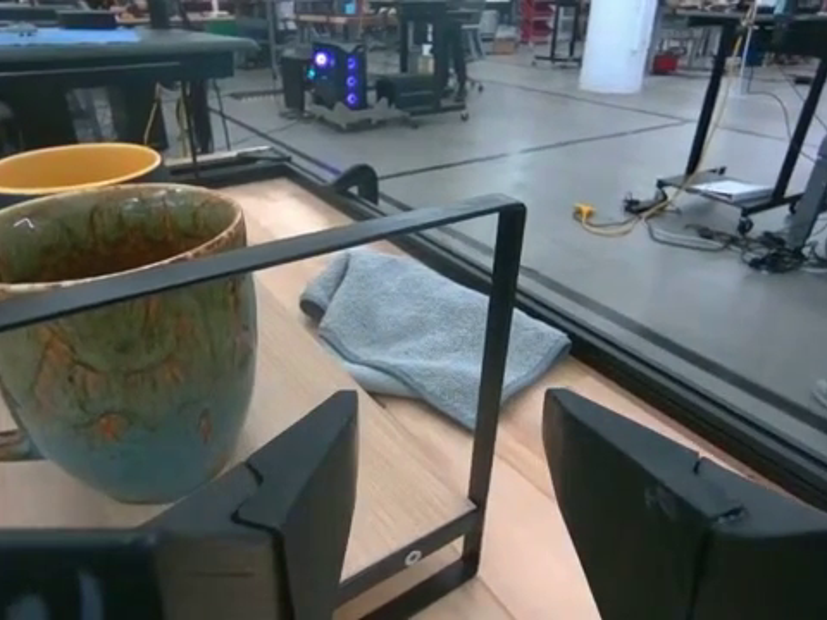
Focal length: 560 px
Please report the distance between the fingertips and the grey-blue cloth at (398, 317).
about 0.321m
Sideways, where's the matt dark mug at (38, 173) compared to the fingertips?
0.204m to the left
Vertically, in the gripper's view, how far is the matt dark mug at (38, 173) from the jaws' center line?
0.021m up
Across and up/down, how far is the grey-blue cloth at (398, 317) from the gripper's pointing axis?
0.011m to the left, 0.099m down
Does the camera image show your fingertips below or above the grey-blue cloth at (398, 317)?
below
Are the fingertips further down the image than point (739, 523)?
no
